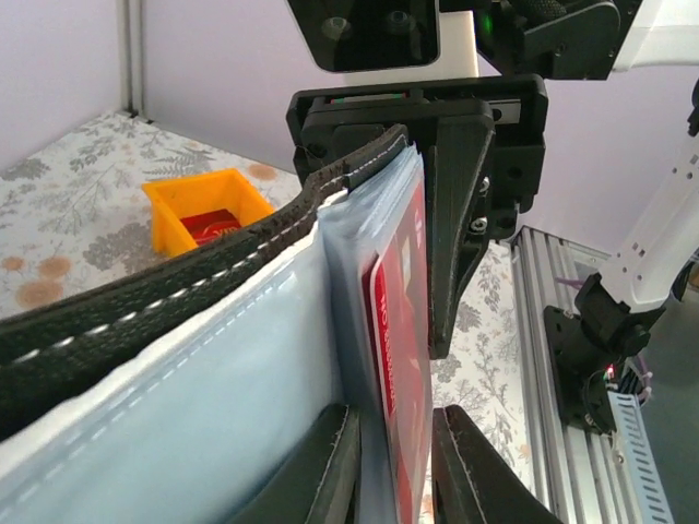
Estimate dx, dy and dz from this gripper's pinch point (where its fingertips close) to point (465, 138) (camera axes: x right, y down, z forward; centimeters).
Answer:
(3.1, -7.7, 6.6)

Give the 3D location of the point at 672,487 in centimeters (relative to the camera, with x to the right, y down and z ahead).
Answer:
(36.9, 25.8, 50.7)

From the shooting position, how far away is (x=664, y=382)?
2.072 ft

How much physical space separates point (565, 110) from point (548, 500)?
55.8cm

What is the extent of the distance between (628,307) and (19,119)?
771mm

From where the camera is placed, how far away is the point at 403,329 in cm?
10.8

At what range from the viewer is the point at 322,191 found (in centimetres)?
9.2

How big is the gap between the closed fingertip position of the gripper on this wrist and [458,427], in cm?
1.9

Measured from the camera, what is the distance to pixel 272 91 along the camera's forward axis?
783 mm

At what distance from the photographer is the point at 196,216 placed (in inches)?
24.22

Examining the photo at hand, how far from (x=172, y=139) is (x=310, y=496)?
79.9 cm

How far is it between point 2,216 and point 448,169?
23.54 inches

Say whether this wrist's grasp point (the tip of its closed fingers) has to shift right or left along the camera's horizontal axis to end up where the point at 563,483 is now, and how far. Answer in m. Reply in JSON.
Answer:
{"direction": "right", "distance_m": 0.217}

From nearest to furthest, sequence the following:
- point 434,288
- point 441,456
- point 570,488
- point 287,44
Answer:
point 441,456
point 434,288
point 570,488
point 287,44

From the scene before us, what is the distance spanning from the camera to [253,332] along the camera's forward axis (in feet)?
0.232

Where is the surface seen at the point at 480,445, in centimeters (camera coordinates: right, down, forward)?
(2.0, 2.8, 7.1)

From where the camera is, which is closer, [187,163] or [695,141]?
[695,141]

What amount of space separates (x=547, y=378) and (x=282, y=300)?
0.597m

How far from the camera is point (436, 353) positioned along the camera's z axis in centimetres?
14.6

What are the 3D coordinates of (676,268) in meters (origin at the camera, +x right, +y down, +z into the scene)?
(0.330, 0.006, 0.448)

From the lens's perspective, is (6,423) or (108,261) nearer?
(6,423)

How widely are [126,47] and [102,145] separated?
18.1cm

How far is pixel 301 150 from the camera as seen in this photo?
0.634 ft

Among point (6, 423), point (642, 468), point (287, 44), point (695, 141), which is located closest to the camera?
point (6, 423)

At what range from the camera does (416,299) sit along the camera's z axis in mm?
121

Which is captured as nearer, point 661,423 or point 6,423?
point 6,423

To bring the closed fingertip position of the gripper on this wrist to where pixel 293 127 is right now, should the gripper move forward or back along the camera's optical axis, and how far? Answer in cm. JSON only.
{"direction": "forward", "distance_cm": 9.7}
